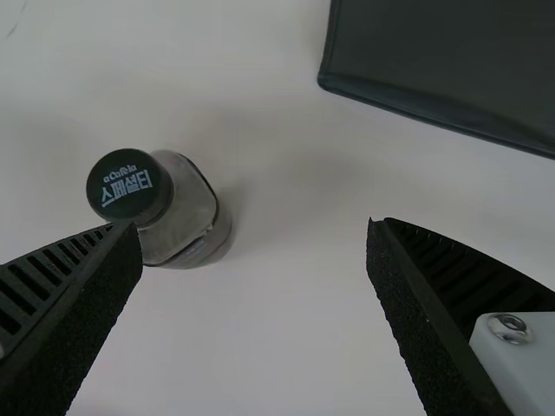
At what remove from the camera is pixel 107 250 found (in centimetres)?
9.4

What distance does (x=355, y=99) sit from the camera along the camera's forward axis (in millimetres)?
353

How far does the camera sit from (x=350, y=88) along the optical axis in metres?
0.344

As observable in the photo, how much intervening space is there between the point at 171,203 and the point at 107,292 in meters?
0.094

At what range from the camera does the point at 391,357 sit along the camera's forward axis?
0.973 feet

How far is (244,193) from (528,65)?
248 mm

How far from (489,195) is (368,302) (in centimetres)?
15.9

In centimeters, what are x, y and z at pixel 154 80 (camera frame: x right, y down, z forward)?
(-13.4, -13.9, 36.8)

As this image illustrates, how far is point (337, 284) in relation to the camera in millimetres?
312

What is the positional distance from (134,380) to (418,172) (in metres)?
0.327

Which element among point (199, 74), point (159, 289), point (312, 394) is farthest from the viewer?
point (199, 74)

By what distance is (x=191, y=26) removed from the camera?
0.383 meters

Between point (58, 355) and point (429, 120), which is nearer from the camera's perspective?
point (58, 355)

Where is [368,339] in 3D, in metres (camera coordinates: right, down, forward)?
(0.080, 0.117, 0.301)

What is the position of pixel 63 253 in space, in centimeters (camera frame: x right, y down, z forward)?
(-5.8, 1.2, 9.1)

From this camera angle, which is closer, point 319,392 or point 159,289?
point 319,392

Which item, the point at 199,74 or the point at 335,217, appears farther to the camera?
the point at 199,74

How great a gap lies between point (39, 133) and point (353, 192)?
33.4 centimetres

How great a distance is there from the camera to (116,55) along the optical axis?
1.237 ft

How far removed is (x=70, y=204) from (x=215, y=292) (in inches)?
6.77

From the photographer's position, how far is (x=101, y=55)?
378mm

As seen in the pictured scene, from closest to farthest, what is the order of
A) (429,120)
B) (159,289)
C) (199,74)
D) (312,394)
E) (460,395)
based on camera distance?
(460,395), (312,394), (159,289), (429,120), (199,74)

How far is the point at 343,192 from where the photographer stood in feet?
1.091
